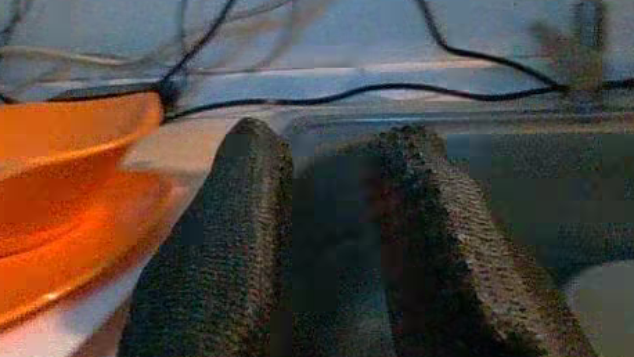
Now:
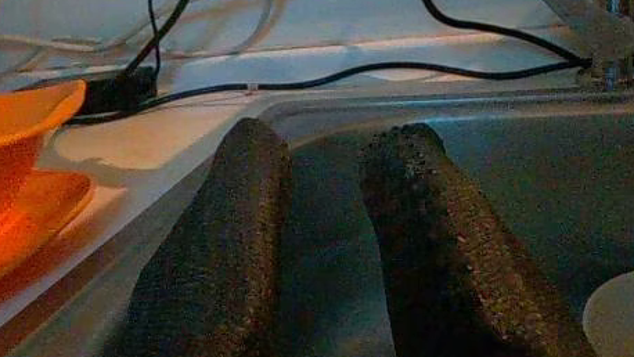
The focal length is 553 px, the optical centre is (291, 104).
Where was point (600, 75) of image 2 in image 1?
[576, 99]
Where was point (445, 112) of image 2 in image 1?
[448, 127]
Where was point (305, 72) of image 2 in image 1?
[318, 90]
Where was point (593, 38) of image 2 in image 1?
[571, 67]
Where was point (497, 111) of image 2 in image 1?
[493, 127]
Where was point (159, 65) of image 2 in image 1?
[186, 80]
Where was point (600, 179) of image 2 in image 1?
[578, 186]
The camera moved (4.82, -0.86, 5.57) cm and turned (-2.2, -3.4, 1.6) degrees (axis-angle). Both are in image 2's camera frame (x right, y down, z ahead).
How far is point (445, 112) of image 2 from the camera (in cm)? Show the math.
Match in image 1: (448, 127)
Lens distortion: small
Corrected for the turn = (448, 127) rotated by (2.2, 3.4, -1.6) degrees = (484, 101)
Parallax in x = 484 - 445 = 39 px
Pixels from centre = 484 - 291 = 193 px
Depth = (focal length × move right - pixels from centre × move ahead) / parallax = (553 × 4.82 - 193 × 5.57) / 39 = (2665.46 - 1075.01) / 39 = 1590.45 / 39 = 40.8 cm
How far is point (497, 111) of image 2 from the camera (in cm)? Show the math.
Match in image 1: (493, 127)
Lens distortion: small
Corrected for the turn = (493, 127) rotated by (2.2, 3.4, -1.6) degrees = (531, 100)
Parallax in x = 531 - 497 = 34 px
Pixels from centre = 531 - 291 = 240 px
Depth = (focal length × move right - pixels from centre × move ahead) / parallax = (553 × 4.82 - 240 × 5.57) / 34 = (2665.46 - 1336.8) / 34 = 1328.66 / 34 = 39.1 cm
